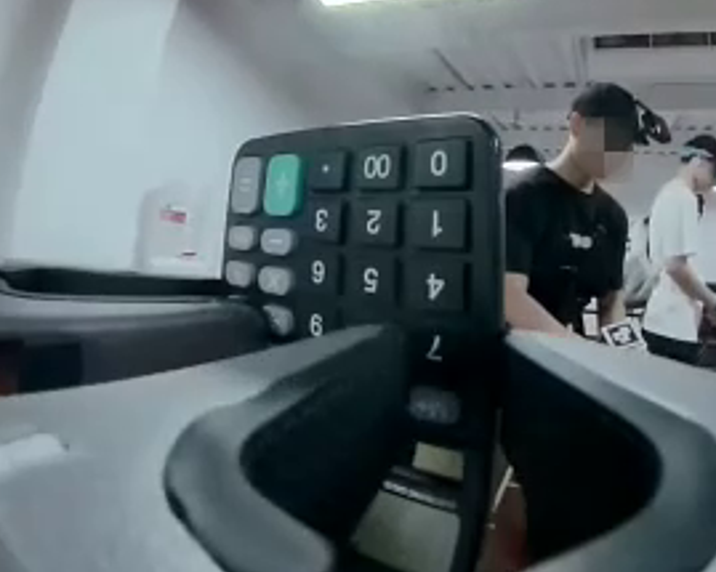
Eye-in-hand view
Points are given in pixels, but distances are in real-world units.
The straight-line distance between the spot at pixel [296, 35] and the spot at pixel [379, 33] is 70 cm.
Looking through the camera, the spot at pixel [296, 35] is about 286 cm away.
The camera depth at the spot at pixel [299, 110] is 312 cm.
The direct distance between the spot at pixel [712, 65] and the spot at pixel [251, 57] works out to 361 cm.
